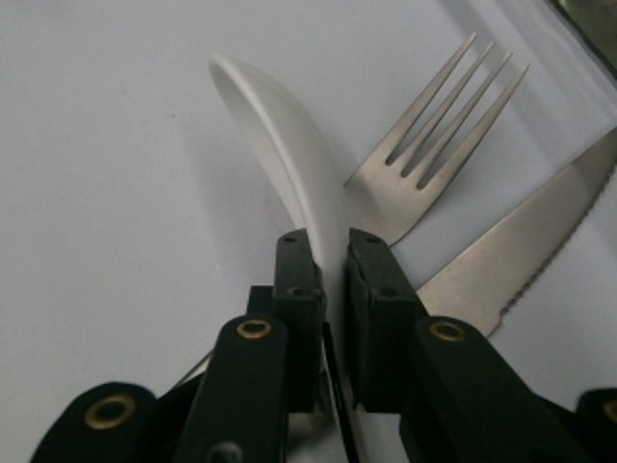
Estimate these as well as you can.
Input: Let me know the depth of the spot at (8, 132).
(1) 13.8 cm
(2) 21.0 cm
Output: 1
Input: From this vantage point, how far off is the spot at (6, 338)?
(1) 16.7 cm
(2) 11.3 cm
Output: 2
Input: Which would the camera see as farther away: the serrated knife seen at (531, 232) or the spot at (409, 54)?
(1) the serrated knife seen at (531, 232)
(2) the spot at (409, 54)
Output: 2
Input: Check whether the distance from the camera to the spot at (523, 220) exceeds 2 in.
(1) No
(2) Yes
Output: 2
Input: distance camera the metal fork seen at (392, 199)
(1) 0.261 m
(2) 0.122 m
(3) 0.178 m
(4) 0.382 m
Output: 2
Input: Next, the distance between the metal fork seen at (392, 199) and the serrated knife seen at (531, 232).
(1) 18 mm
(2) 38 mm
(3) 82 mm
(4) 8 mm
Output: 2
